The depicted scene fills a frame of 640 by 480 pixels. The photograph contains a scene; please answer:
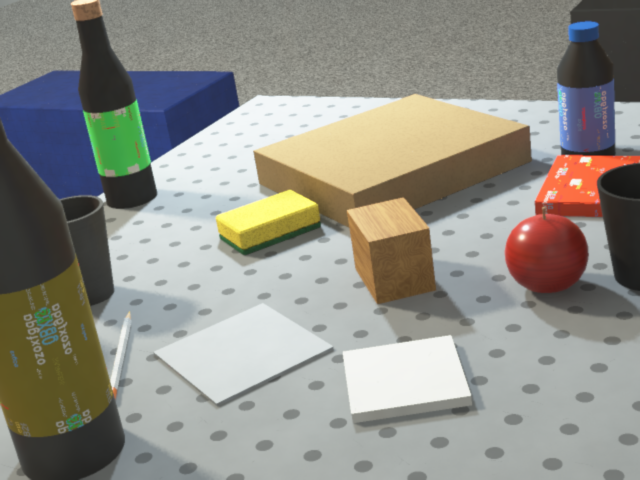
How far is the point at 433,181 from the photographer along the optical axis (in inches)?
41.49

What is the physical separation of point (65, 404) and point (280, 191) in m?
0.493

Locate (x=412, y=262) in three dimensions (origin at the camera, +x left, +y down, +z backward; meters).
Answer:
(-0.079, 0.019, -0.873)

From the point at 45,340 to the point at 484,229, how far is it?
1.533 ft

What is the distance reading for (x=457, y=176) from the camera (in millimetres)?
1070

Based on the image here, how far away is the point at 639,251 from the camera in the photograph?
0.817m

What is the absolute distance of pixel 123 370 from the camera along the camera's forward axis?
84.2 cm

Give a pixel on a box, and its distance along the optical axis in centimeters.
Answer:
(394, 156), 107.9 centimeters

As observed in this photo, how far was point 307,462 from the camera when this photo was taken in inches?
27.38

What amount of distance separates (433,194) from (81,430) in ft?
1.594

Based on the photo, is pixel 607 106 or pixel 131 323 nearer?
pixel 131 323

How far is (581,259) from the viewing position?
0.829 metres

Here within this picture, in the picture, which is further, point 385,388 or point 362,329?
point 362,329

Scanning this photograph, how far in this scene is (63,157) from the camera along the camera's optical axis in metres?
2.994

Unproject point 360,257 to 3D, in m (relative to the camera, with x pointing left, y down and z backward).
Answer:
(-0.036, 0.015, -0.909)

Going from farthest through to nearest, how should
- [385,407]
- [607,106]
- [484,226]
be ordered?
[607,106] → [484,226] → [385,407]

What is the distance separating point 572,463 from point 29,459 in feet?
1.203

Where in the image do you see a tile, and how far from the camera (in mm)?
(242,353), 834 mm

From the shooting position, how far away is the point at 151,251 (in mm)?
1052
